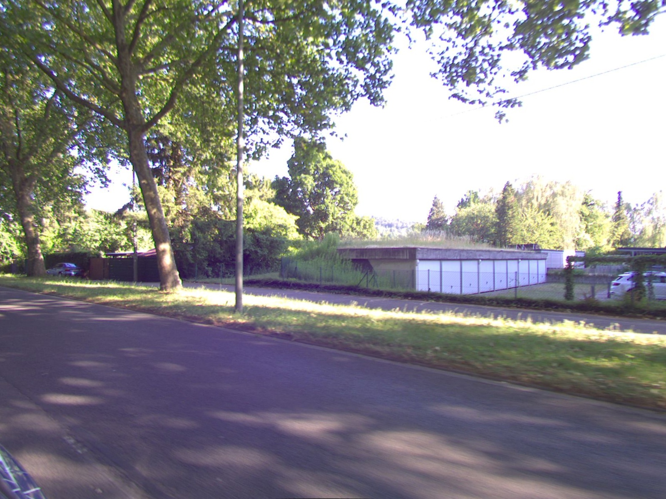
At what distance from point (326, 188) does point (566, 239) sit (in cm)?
4453

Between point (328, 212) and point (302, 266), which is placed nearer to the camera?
point (302, 266)

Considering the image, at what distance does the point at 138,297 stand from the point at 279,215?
1933 cm

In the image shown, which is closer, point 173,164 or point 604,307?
point 604,307

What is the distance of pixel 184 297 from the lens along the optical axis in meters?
13.2

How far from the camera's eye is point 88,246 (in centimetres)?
3978

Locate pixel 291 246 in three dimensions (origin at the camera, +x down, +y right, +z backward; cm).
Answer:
(-27, -352, -3470)

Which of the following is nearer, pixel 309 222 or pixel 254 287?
pixel 254 287

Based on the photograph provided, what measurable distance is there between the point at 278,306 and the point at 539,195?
66425 millimetres

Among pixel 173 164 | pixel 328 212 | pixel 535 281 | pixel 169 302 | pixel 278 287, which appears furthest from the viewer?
pixel 328 212

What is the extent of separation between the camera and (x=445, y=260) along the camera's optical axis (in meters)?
23.3

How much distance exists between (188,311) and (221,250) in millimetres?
18066

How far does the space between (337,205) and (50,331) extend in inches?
1625

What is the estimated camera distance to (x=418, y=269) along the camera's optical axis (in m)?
21.3

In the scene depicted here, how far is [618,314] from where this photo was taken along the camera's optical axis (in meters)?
11.3

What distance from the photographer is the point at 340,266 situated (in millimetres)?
22656

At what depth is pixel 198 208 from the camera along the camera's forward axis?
2867 centimetres

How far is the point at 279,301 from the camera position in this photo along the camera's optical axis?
44.6 feet

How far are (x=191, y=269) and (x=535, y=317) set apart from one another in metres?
21.1

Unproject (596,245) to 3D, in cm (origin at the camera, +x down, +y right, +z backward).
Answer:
(-76, 4837, -7703)

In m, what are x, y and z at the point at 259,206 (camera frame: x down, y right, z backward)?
(-3.33, -5.87, -32.95)

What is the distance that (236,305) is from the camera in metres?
11.3

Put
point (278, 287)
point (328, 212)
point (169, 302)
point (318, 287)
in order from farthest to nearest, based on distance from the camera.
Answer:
point (328, 212), point (278, 287), point (318, 287), point (169, 302)
